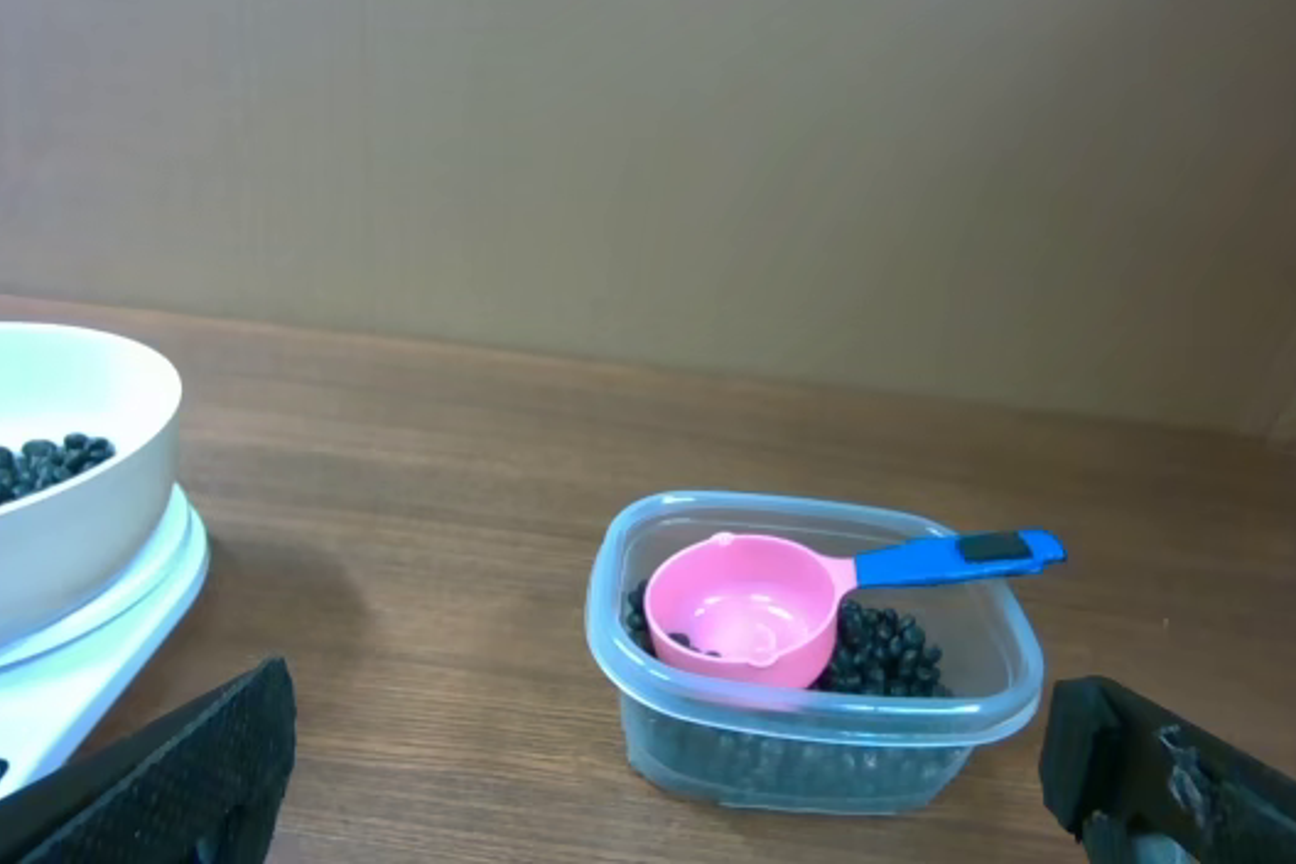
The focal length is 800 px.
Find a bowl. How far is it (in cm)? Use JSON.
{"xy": [11, 384], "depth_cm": 34.4}
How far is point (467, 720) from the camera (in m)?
0.311
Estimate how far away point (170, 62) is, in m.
0.535
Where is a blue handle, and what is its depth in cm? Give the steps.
Position in the image: (960, 558)
Edges: (855, 568), (1060, 549)
Size in pixels = √((1060 − 855)² + (568 − 549)²) = 206 px
True size ≈ 7.9 cm
Distance = focal length × true size ÷ size in pixels = 800 × 7.9 ÷ 206 = 30.7 cm
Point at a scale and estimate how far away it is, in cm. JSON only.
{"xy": [6, 708], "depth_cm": 26.3}
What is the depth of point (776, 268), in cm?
60.1
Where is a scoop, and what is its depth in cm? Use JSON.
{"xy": [747, 592], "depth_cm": 32.3}
